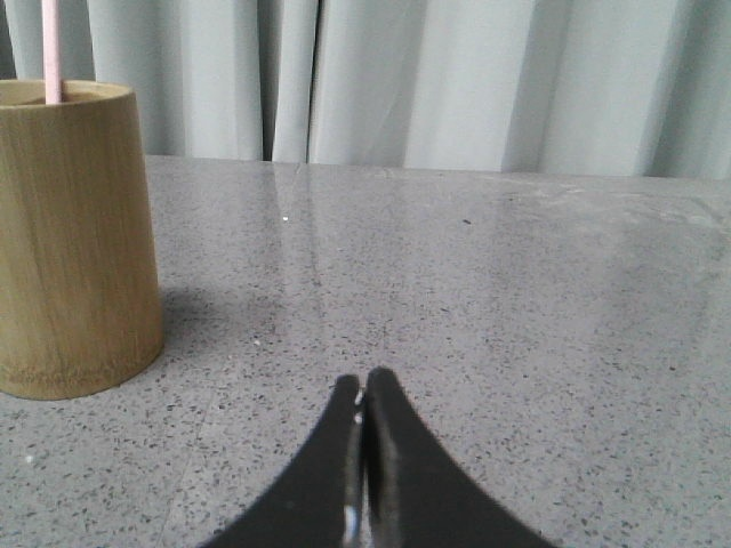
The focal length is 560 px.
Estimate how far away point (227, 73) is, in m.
0.628
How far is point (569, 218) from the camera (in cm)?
52.7
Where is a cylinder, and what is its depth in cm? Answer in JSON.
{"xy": [80, 296], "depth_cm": 23.7}
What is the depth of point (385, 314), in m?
0.340
